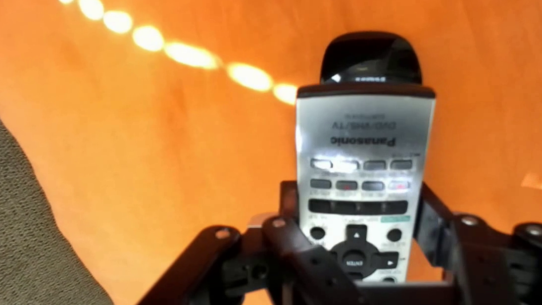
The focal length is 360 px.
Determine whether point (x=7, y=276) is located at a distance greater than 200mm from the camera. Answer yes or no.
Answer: yes
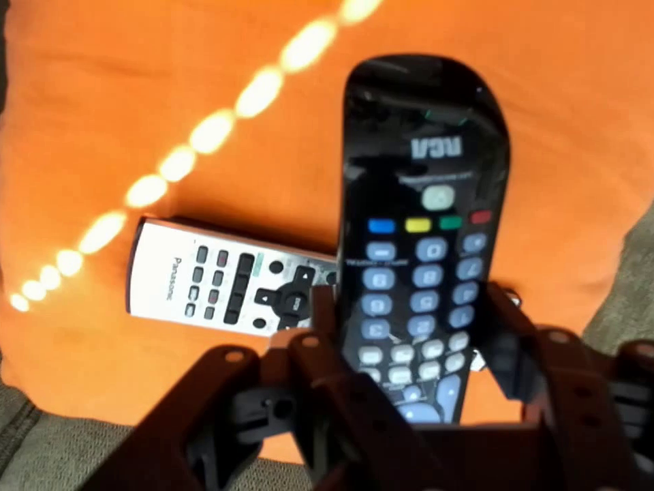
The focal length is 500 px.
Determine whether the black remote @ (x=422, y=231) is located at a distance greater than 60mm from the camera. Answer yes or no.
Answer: yes
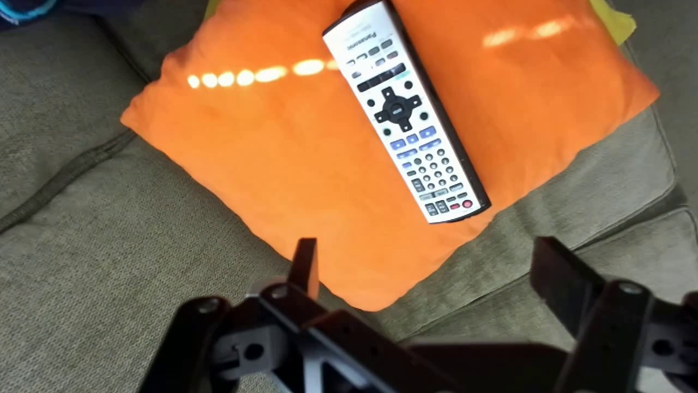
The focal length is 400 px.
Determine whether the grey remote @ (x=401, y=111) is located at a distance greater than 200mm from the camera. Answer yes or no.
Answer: yes
